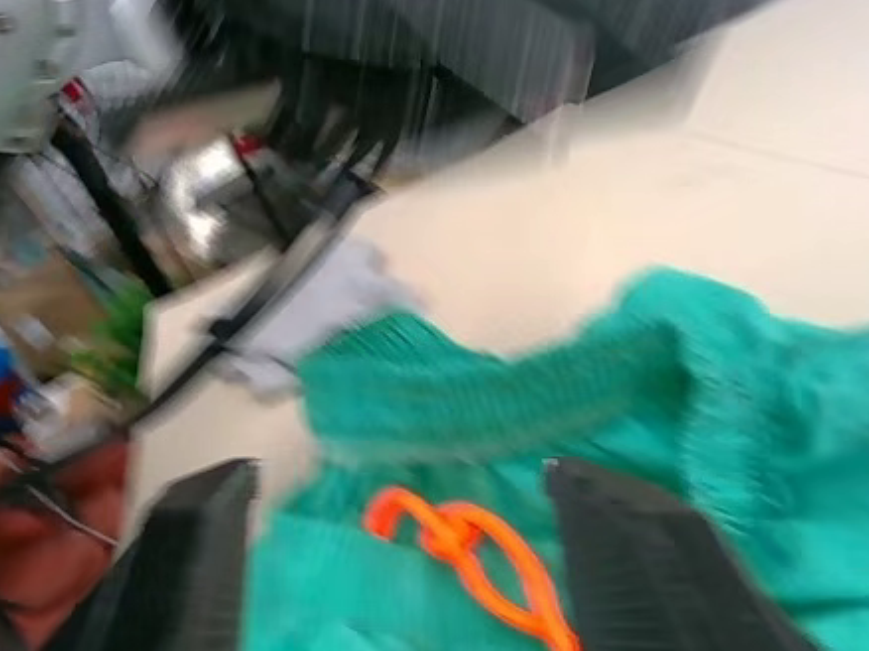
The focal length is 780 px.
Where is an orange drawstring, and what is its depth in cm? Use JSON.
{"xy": [451, 528], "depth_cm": 25.6}
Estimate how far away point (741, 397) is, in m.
0.227
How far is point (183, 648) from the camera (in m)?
0.064
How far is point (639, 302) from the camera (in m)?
0.264
